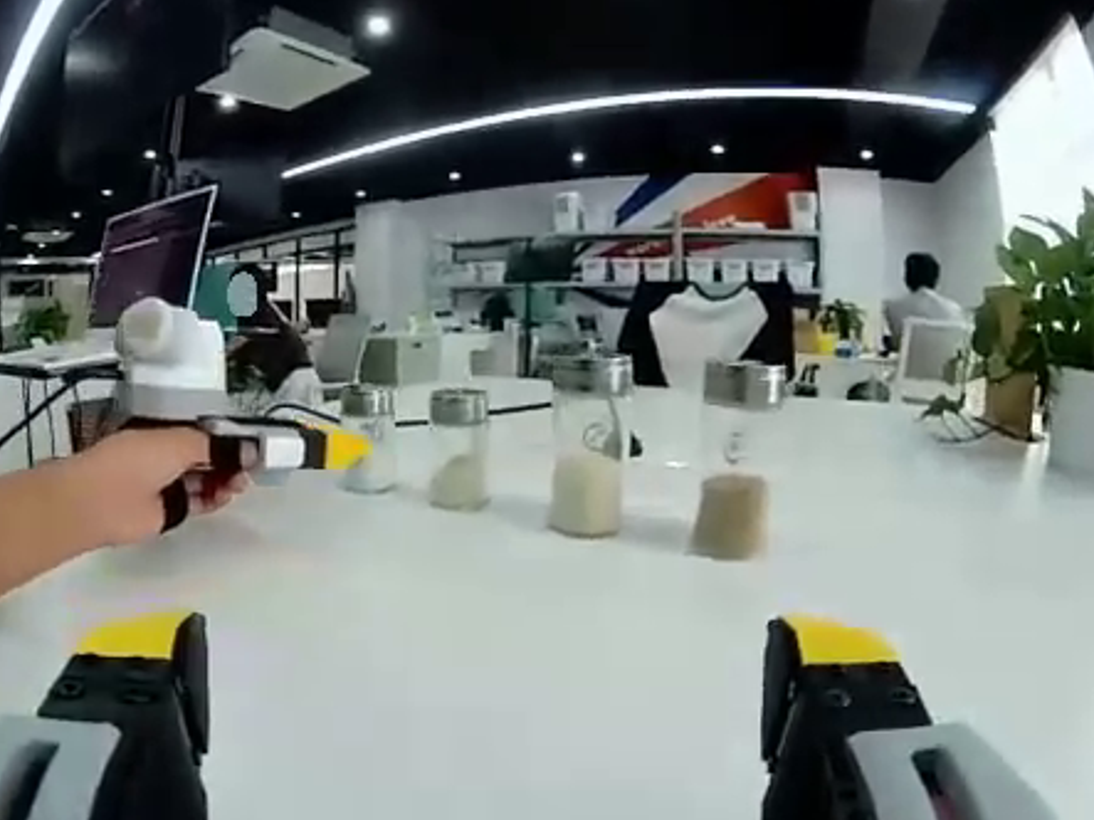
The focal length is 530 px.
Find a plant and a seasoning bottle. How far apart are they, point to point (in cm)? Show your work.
Plant: at (840, 317), depth ≈ 255.5 cm
Seasoning bottle: at (593, 389), depth ≈ 33.1 cm
Offset across the image ≈ 206.4 cm
Depth offset = 255.5 − 33.1 = 222.4 cm
Distance = √(offset across the image² + depth offset²) = √(206.4² + 222.4²) = 303.4 cm
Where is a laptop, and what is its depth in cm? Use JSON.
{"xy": [154, 243], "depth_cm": 73.1}
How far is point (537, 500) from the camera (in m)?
0.426
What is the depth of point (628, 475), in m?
0.485
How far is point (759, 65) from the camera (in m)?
3.009
